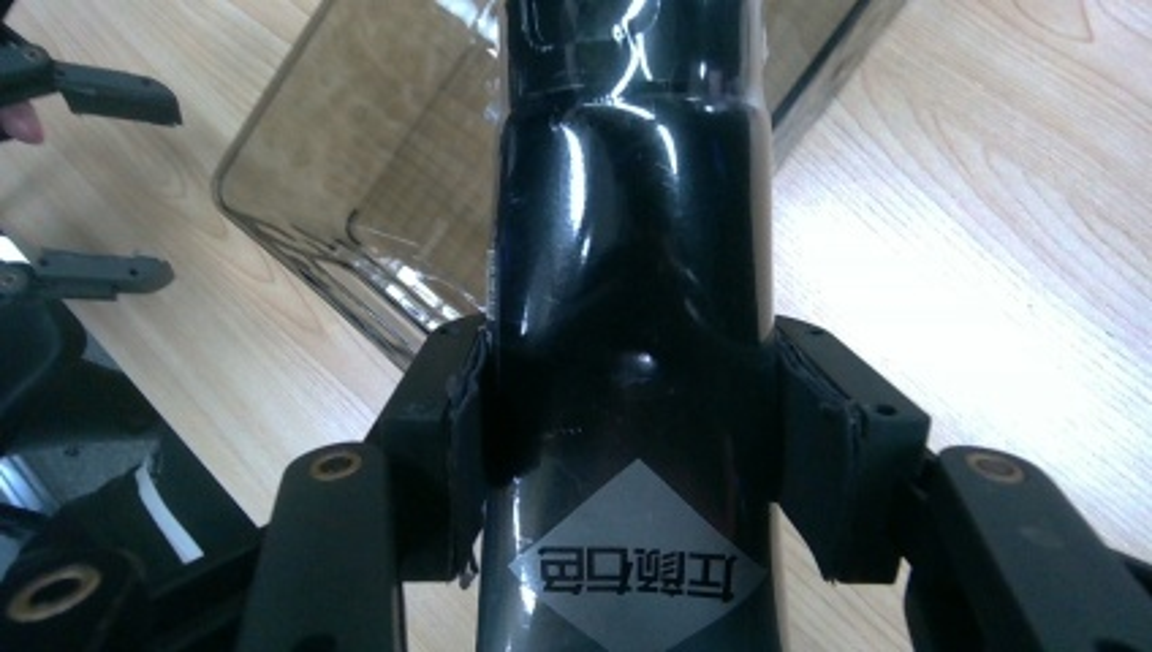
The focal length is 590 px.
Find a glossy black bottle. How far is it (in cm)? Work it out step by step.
Location: (628, 311)
Opposite edges: (490, 326), (770, 326)
Apparent span = 770 - 490 = 280 px
Actual span: about 4.0 cm
Distance from the camera = focal length * actual span / apparent span = 590 * 4.0 / 280 = 8.4 cm
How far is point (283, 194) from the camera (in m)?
0.239
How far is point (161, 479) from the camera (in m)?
0.418
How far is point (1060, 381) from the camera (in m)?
0.207
